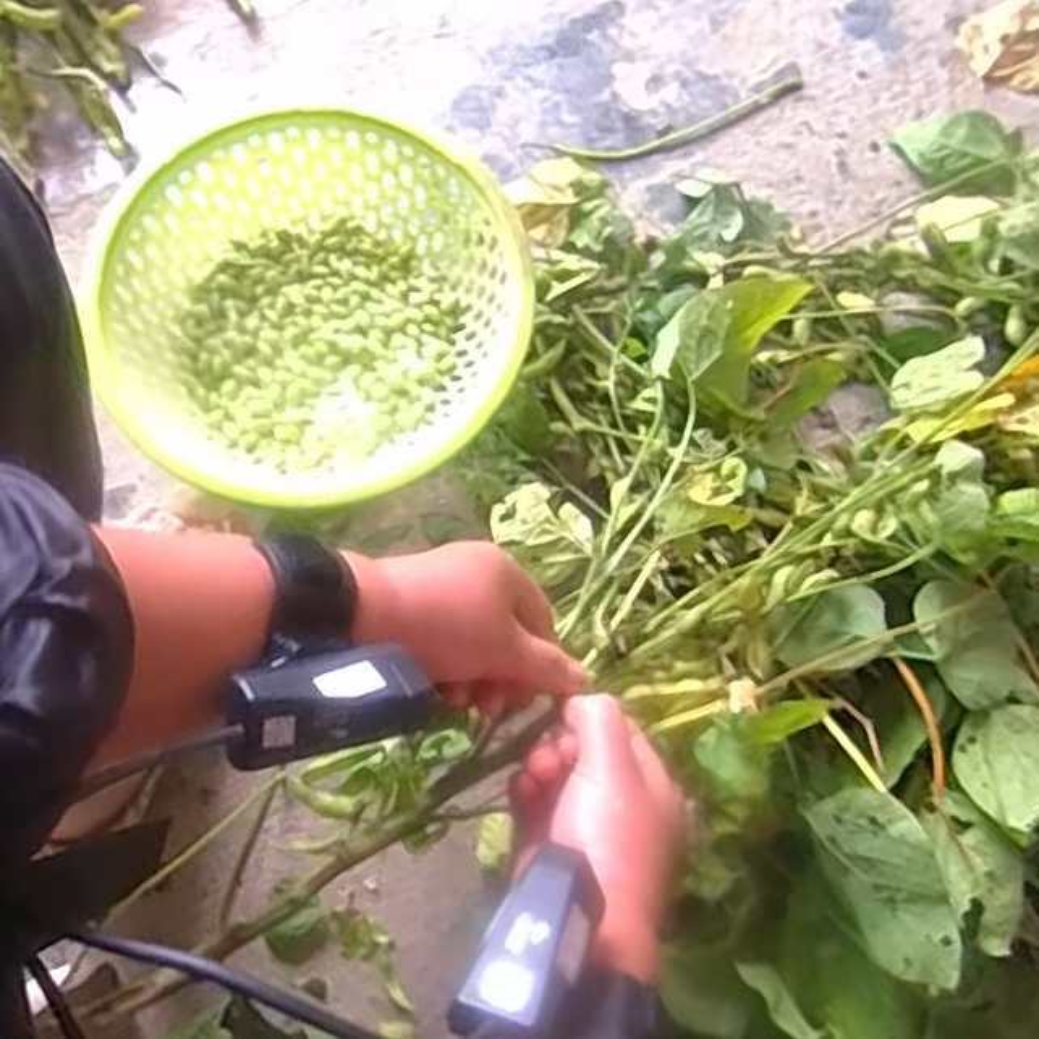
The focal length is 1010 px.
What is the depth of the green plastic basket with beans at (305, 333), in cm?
68.3
